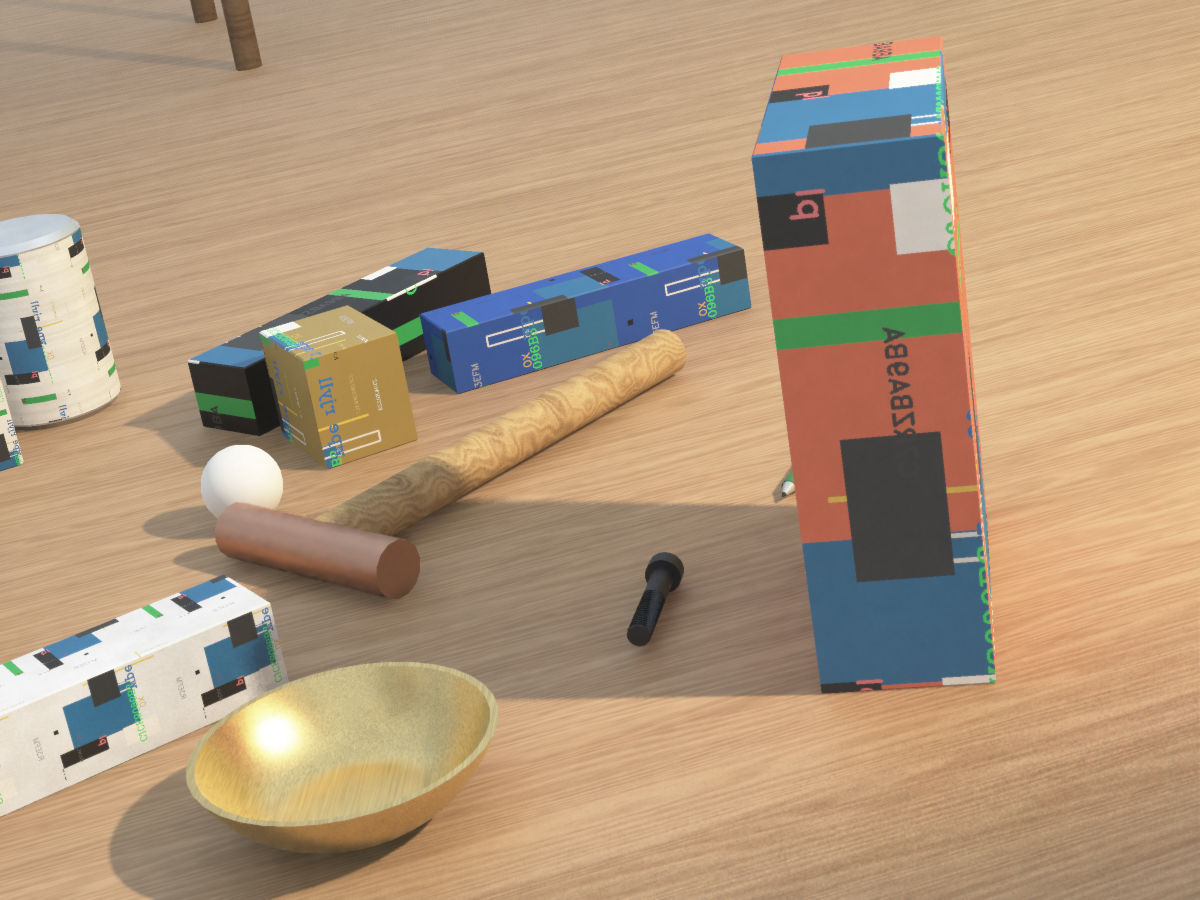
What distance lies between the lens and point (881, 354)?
0.727 metres

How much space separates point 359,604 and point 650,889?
27.8 centimetres

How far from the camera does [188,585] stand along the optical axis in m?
0.970

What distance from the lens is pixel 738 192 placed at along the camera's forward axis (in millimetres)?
1450

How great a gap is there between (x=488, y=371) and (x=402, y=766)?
1.363 ft

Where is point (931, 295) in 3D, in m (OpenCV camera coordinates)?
(0.114, -0.053, 0.717)

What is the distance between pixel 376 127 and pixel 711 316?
70.6cm

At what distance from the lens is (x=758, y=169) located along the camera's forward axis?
70.8 cm

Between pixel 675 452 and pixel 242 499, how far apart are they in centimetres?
21.1

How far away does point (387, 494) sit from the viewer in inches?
38.29

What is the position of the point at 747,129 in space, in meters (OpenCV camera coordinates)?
(0.114, -0.247, 1.613)

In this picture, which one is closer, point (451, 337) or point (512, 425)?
point (512, 425)

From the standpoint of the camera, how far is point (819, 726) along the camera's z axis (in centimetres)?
76.2

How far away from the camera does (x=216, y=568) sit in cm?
98.3

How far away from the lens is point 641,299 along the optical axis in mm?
1183

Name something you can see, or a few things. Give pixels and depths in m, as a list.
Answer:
- hammer [436, 481]: 0.990 m
- ball [241, 479]: 1.002 m

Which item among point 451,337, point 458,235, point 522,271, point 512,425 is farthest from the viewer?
point 458,235

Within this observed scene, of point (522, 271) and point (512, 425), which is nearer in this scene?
point (512, 425)
